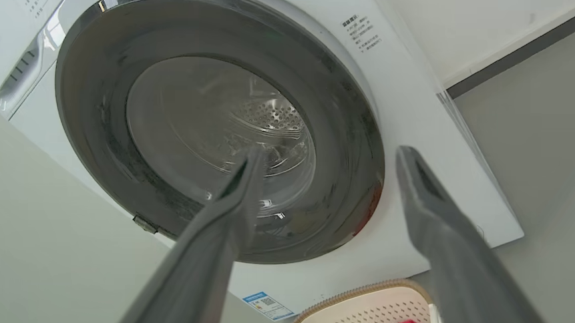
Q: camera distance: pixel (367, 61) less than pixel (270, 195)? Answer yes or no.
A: yes
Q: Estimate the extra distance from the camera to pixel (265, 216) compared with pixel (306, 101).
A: about 0.175 metres
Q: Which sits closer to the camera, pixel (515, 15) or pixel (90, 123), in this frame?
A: pixel (90, 123)
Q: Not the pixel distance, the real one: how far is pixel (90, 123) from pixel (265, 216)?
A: about 0.308 metres
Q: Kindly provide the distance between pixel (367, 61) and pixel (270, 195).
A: about 0.299 metres
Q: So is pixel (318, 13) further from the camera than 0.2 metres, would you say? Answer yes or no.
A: yes
